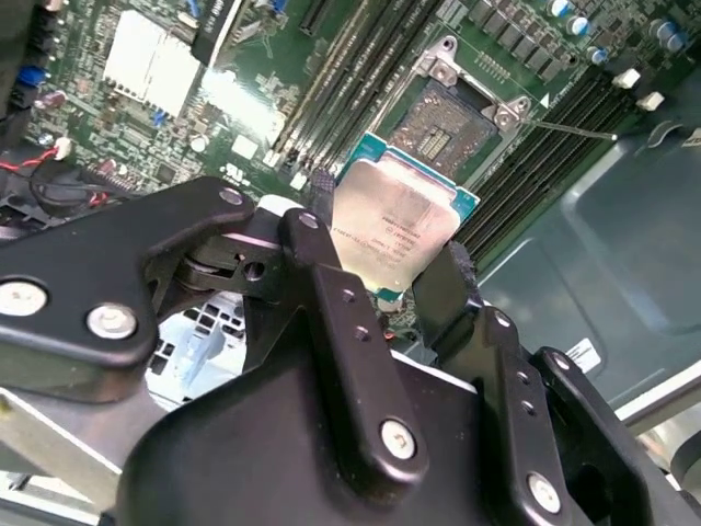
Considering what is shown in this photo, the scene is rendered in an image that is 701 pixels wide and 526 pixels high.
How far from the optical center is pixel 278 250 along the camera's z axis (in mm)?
104

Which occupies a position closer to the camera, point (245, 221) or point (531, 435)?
point (531, 435)

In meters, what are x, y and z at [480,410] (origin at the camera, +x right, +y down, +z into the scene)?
(0.027, 0.030, 0.087)

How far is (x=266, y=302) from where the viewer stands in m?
0.110

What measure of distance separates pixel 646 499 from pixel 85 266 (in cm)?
10.5

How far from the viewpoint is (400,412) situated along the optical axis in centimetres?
6.6

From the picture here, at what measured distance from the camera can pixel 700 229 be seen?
0.629 feet

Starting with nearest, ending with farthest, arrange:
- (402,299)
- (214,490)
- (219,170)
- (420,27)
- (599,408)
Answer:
(214,490) → (599,408) → (420,27) → (219,170) → (402,299)

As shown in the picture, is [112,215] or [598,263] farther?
[598,263]

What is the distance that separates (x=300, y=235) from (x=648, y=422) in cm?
16.4

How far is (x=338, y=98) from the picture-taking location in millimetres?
249

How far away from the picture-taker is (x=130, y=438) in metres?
0.059

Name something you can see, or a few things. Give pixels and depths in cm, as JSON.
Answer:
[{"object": "cpu", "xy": [400, 214], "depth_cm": 14.3}]

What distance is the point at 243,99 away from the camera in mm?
255

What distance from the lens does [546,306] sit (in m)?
0.249

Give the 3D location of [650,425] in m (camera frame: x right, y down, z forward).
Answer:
(0.122, 0.067, 0.173)

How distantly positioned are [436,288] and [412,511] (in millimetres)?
91

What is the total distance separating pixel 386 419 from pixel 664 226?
21.2cm
